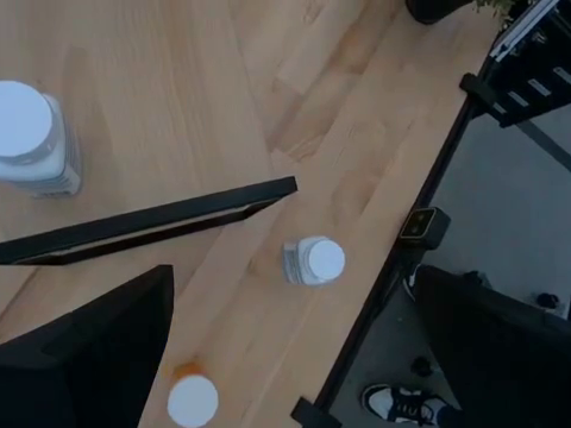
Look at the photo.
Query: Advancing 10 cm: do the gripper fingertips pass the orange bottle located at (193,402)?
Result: nope
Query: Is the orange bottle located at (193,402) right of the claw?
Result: nope
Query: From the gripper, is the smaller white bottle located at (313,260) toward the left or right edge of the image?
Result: right
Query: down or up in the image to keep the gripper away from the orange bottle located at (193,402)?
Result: up
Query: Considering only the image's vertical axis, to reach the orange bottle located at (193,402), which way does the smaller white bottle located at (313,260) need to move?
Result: down
